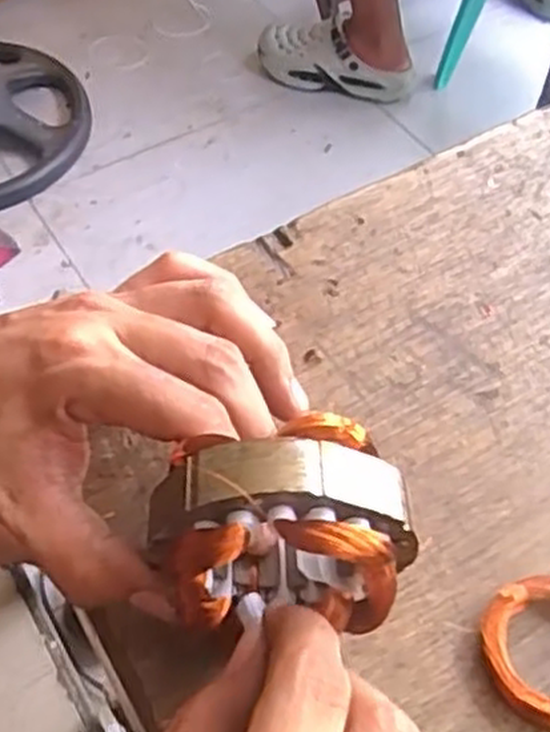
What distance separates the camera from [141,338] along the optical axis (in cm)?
26.8

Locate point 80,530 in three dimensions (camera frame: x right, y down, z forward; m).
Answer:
(-0.059, 0.048, 0.259)

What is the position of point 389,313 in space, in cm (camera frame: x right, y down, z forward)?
(4.8, -2.4, 35.9)

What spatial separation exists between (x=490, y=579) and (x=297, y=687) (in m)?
0.12

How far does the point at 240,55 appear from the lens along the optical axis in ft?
5.08

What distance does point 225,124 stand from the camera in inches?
56.13

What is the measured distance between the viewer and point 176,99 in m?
1.50

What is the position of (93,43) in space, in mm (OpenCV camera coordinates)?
(-347, -620, 1543)

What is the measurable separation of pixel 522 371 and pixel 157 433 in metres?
0.16

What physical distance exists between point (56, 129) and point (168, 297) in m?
1.17

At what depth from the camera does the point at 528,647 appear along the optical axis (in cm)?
28.6

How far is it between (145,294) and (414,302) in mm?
127

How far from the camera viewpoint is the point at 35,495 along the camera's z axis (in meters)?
0.27

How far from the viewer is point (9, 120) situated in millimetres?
1337

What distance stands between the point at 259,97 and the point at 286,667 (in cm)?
136.5

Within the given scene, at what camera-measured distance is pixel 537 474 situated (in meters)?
0.32

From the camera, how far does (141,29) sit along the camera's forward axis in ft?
5.18
